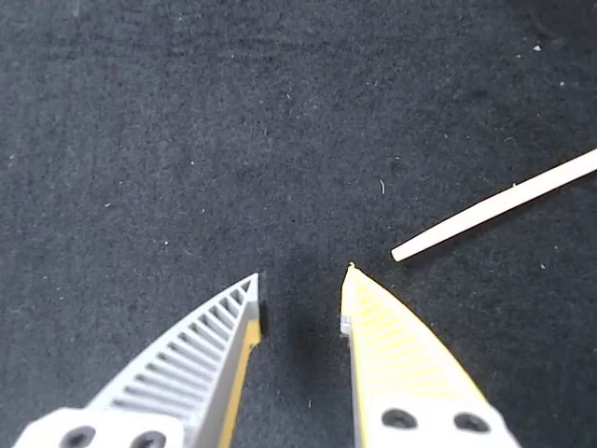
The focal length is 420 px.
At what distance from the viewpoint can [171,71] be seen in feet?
0.502

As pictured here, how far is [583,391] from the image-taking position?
0.129 meters

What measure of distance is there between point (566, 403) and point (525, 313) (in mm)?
29

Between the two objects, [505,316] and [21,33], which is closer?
[505,316]

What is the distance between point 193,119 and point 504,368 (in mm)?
129

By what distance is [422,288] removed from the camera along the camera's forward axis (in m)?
0.136

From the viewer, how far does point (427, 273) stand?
0.136m

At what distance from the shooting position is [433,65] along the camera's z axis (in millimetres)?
148

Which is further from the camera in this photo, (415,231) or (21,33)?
(21,33)

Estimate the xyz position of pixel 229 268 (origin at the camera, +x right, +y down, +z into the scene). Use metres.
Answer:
(-0.020, 0.016, 0.140)

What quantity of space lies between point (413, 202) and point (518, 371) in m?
0.060

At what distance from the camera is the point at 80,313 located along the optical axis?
0.462 feet

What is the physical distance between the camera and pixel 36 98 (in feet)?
0.505

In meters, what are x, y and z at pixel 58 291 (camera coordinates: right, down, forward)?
(-0.077, 0.024, 0.142)

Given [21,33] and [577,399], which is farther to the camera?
[21,33]

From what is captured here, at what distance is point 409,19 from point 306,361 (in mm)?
123

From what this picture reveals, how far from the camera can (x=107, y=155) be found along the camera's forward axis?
149mm

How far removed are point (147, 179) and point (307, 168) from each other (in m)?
0.055

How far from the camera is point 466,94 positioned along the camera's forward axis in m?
0.145

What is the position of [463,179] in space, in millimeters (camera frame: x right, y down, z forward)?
(58, -13, 141)

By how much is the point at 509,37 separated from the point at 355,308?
111mm
